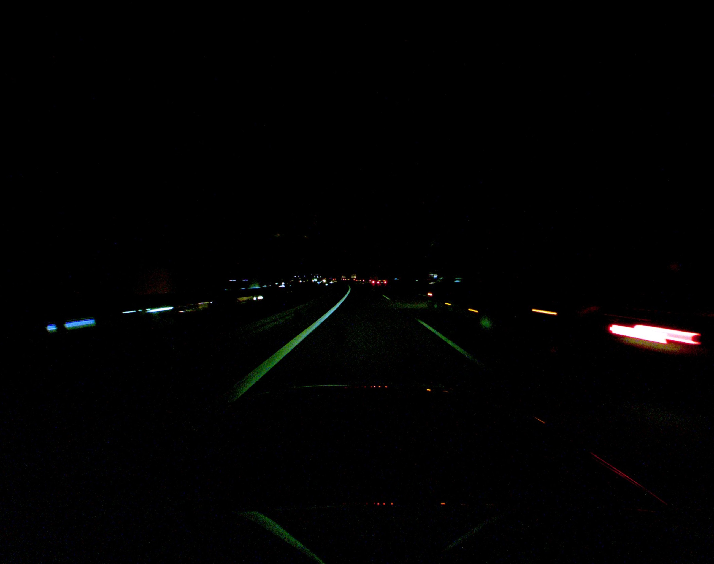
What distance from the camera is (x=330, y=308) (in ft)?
49.7

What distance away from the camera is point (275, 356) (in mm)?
5619

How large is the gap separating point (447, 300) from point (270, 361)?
631 cm

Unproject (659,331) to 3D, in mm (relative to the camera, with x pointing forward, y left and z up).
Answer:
(2685, -2991, -502)

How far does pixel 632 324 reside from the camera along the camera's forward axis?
2912 millimetres

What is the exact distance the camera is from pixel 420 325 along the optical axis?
908cm

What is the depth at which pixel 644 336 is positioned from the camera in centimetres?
290

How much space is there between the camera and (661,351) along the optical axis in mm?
2924

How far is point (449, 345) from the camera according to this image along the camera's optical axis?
6.19 meters

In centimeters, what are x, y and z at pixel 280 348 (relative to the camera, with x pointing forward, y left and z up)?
(618, 189, -156)

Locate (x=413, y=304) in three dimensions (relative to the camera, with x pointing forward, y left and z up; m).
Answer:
(16.54, -3.18, -1.50)

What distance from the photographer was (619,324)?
3037mm

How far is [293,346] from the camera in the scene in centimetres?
645

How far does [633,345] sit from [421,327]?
231 inches
